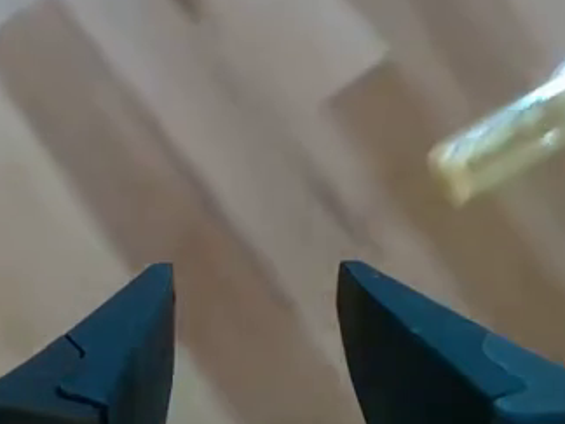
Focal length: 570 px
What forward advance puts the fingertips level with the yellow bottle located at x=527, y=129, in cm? ~11.5 centimetres
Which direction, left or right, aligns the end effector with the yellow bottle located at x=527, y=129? right
